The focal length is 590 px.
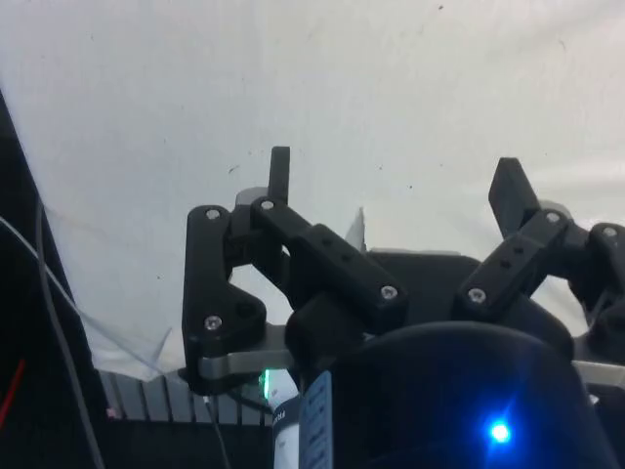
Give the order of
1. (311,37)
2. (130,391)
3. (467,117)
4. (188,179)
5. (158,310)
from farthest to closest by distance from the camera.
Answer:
(130,391) → (158,310) → (188,179) → (467,117) → (311,37)

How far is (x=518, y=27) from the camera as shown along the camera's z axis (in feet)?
1.75

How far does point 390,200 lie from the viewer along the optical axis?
0.68m

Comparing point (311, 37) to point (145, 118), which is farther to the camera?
point (145, 118)

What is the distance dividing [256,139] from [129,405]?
61.0 centimetres

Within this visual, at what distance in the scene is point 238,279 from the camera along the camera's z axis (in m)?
0.79

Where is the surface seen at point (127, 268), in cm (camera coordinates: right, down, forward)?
(-24.3, 3.0, 77.4)

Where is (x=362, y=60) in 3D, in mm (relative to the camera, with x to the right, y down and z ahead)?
(45, -173, 559)

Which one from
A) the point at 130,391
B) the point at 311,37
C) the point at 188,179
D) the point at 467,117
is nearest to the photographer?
the point at 311,37

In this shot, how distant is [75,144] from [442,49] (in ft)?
1.27

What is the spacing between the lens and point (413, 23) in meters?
0.53

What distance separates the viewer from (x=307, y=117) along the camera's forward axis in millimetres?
604

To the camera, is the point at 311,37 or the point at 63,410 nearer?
the point at 311,37

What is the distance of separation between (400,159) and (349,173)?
5.8cm

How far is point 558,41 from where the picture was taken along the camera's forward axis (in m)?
0.54

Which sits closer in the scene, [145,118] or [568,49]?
[568,49]

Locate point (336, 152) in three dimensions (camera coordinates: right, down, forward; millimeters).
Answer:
(23, -98, 635)

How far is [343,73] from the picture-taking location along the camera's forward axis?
569mm

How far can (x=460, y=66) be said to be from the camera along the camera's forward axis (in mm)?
562

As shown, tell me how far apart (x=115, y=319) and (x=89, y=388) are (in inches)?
8.39

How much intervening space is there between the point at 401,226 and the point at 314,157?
0.476 ft

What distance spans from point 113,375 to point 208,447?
0.829 feet

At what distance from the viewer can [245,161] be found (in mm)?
647
